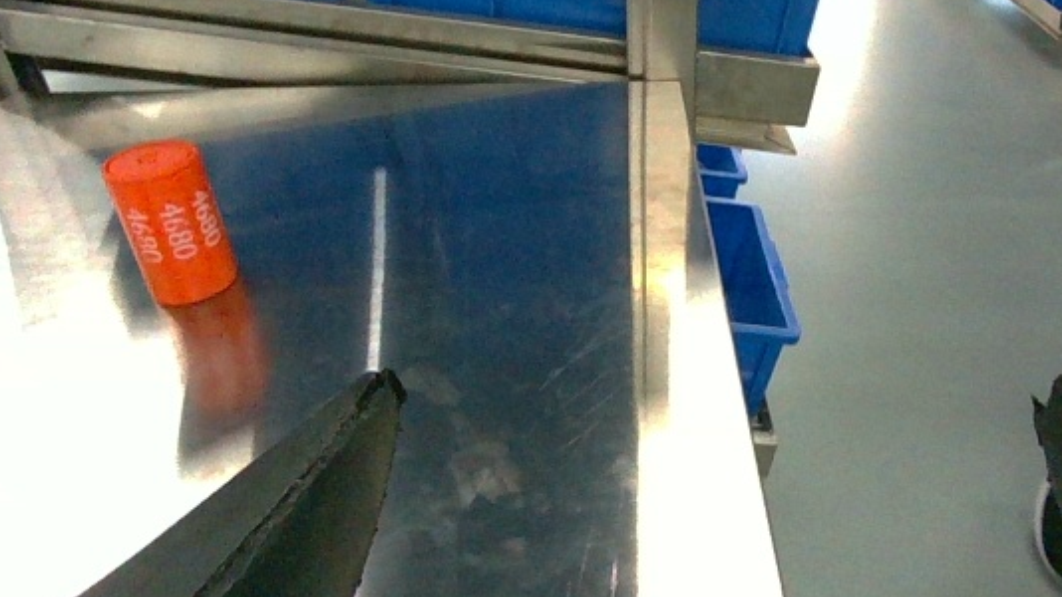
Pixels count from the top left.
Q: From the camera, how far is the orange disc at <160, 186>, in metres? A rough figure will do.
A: 0.42 metres
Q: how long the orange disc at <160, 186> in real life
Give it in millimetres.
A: 92 millimetres
